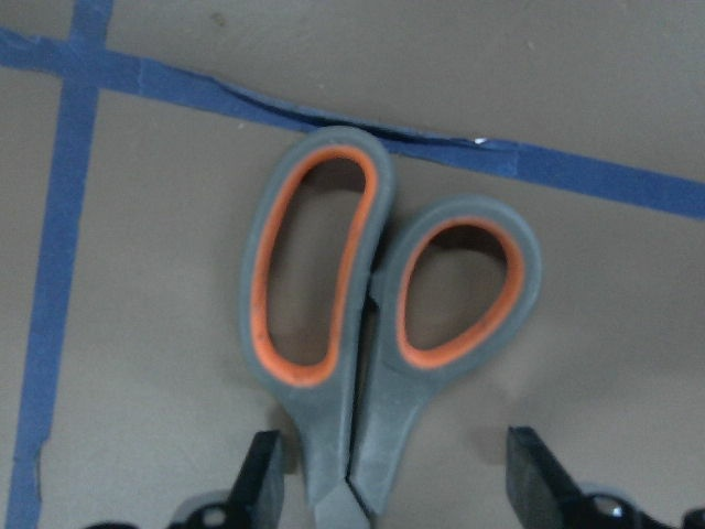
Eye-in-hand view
Along the viewing direction, how far away is the scissors located at column 328, row 419?
[1] 55.4 centimeters
[2] 22.3 centimeters
[3] 14.2 centimeters
[4] 35.1 centimeters
Answer: 3
Along the viewing direction, how far away is the surface at column 208, row 259?
[1] 7.6 centimeters
[2] 14.3 centimeters
Answer: 2
Along the viewing direction, how far away is the surface at column 297, row 155?
[1] 13.4 centimeters
[2] 4.9 centimeters
[3] 22.3 centimeters
[4] 8.1 centimeters
Answer: 1
Along the viewing direction, how far away is the surface at column 174, row 406?
[1] 14.9 centimeters
[2] 7.1 centimeters
Answer: 1
Along the viewing direction, how far away is the surface at column 477, row 428?
[1] 30.4 centimeters
[2] 15.1 centimeters
[3] 61.2 centimeters
[4] 123.2 centimeters
Answer: 2
Along the viewing direction, how far away is the surface at column 673, row 255?
[1] 14.4 centimeters
[2] 22.6 centimeters
Answer: 1
